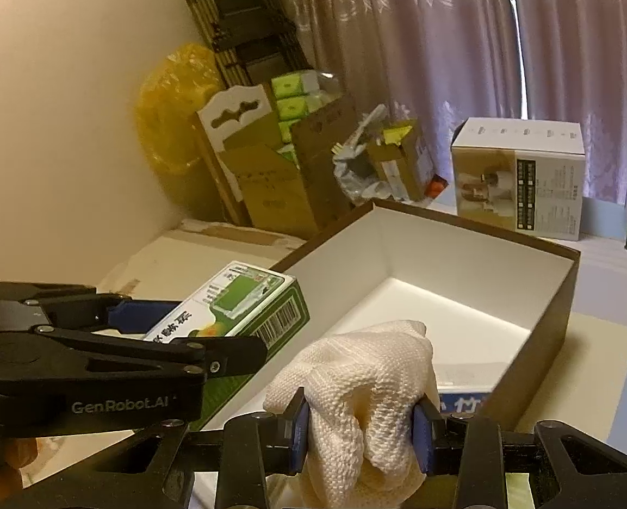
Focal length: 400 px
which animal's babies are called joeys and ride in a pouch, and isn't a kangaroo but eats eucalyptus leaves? the koala
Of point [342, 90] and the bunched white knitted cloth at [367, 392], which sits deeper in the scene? point [342, 90]
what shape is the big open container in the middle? it's a rectangular box with an open top.
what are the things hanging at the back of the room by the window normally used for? they're curtains, used to block light and give privacy.
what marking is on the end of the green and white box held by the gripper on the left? there's a barcode with black lines on a white patch.
